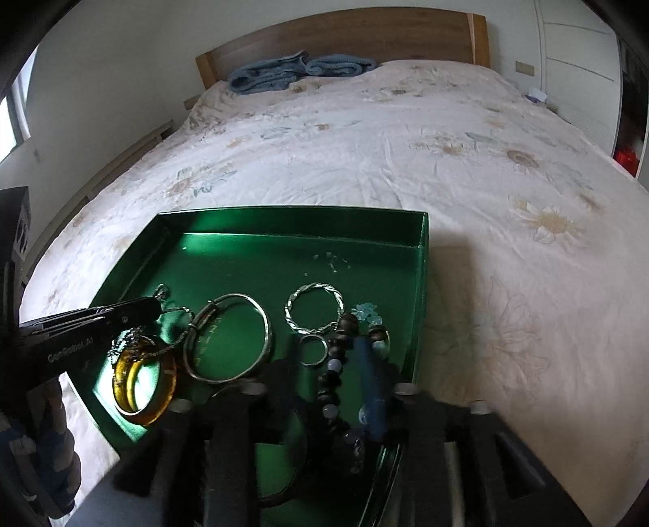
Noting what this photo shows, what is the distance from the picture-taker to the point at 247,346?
0.501 ft

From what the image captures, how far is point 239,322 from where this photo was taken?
0.547 ft

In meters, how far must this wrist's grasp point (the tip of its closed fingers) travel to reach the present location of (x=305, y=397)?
0.03

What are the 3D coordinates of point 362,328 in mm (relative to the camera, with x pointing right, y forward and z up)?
(19, 151, -32)

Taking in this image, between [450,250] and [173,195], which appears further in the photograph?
[173,195]

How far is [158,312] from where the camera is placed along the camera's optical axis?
0.17 m

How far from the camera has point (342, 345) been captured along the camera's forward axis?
0.453 feet

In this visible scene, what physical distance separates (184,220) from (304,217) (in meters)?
0.15

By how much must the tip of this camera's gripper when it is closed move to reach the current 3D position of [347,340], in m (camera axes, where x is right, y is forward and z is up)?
(0.009, 0.010, 0.000)

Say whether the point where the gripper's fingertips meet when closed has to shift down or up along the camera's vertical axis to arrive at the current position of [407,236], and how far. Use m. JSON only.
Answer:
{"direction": "up", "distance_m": 0.066}

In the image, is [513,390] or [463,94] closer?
[513,390]

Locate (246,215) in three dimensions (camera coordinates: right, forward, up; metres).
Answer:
(-0.075, 0.212, 0.055)

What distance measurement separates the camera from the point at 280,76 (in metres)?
0.92

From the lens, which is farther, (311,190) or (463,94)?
(463,94)

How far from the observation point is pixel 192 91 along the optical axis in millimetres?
1254

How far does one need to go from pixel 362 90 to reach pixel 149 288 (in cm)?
90.3

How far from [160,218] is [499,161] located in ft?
1.43

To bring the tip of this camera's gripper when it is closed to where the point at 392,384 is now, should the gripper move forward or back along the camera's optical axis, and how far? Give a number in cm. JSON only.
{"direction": "back", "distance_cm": 4.6}

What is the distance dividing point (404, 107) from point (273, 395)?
0.62 metres

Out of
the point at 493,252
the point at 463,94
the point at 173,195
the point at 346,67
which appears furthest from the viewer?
the point at 346,67

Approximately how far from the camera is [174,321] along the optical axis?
178 mm

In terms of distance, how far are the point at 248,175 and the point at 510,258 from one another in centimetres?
33.7

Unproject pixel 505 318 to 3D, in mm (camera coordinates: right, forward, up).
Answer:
(108, 126, -26)

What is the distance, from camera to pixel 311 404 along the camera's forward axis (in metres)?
0.12

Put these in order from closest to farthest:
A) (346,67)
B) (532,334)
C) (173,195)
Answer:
(532,334), (173,195), (346,67)

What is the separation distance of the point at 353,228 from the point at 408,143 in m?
0.21

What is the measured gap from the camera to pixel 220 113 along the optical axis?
0.96 metres
